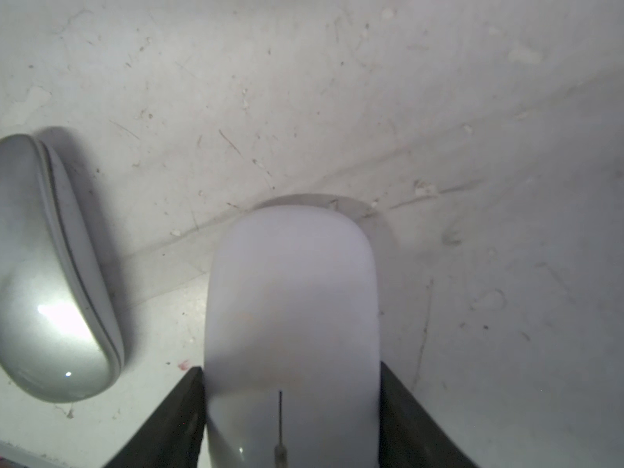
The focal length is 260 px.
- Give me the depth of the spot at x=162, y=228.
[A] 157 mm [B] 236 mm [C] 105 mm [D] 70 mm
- [C] 105 mm
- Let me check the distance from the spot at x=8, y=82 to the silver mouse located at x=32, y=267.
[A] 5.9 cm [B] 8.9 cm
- [B] 8.9 cm
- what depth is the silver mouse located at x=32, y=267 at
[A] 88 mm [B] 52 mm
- [A] 88 mm
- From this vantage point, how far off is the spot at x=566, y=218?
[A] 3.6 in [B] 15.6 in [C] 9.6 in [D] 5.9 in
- [A] 3.6 in
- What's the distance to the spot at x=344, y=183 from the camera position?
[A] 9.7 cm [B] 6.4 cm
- [A] 9.7 cm
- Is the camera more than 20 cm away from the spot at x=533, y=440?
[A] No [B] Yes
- [A] No
